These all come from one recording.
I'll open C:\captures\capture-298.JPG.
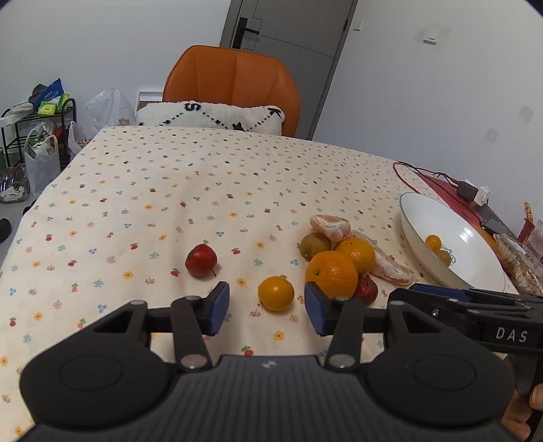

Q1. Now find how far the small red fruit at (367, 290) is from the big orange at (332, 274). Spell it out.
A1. Forty-three millimetres

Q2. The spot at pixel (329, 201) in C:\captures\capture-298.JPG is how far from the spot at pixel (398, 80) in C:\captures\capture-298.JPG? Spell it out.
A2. One thousand two hundred seventy millimetres

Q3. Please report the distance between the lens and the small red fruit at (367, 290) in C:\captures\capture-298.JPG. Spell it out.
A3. One hundred ninety-two millimetres

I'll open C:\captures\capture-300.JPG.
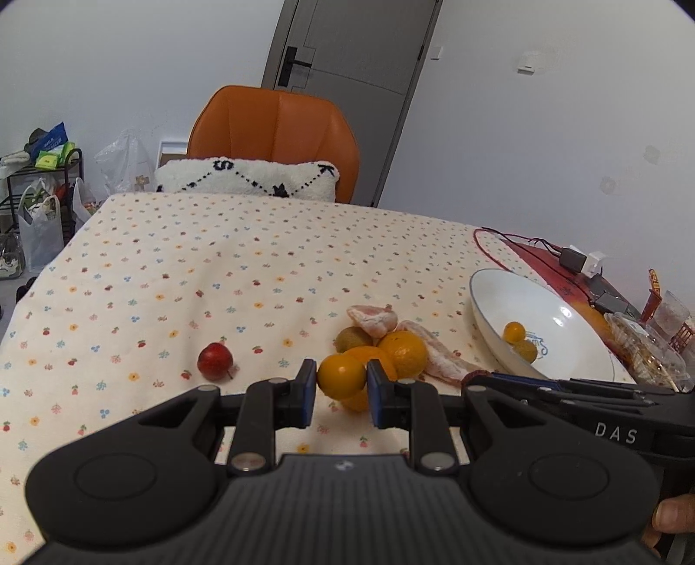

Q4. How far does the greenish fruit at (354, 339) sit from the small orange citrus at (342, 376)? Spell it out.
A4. Ninety millimetres

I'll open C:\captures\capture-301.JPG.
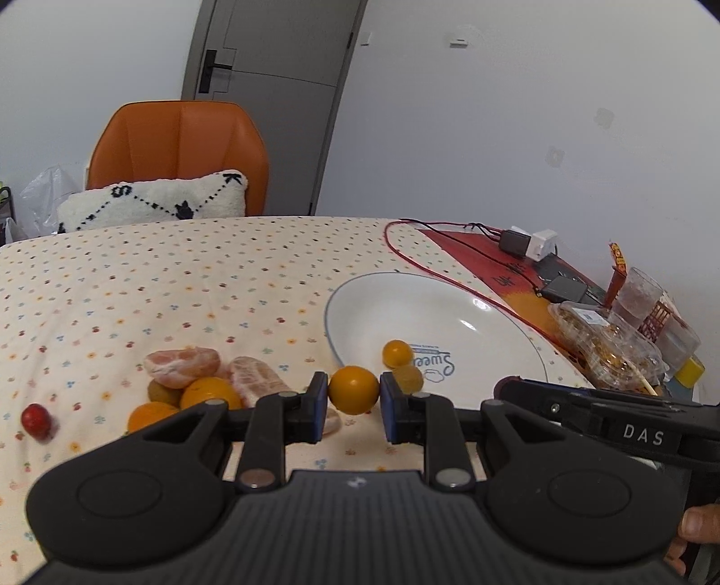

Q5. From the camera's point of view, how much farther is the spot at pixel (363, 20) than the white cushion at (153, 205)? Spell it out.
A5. Seven hundred seventy-three millimetres

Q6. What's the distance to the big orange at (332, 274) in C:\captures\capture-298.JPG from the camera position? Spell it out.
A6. One hundred seventy-seven millimetres

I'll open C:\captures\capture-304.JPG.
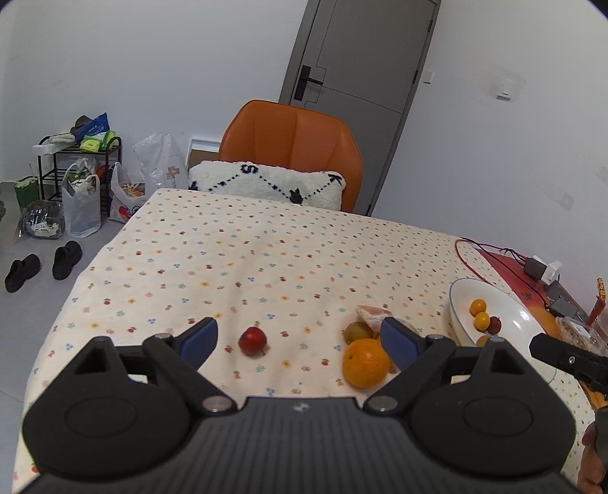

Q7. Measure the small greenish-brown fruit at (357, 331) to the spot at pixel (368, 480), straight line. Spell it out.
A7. Two hundred twenty-six millimetres

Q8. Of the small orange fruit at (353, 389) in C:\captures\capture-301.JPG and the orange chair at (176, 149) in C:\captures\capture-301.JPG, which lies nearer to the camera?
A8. The small orange fruit

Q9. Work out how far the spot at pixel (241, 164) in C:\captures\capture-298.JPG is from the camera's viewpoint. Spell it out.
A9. Three hundred forty-eight millimetres

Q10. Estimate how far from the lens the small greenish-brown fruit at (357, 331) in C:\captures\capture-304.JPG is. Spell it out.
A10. Two hundred fifty-six millimetres

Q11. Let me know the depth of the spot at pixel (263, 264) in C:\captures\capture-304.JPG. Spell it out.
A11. Three hundred forty-five millimetres

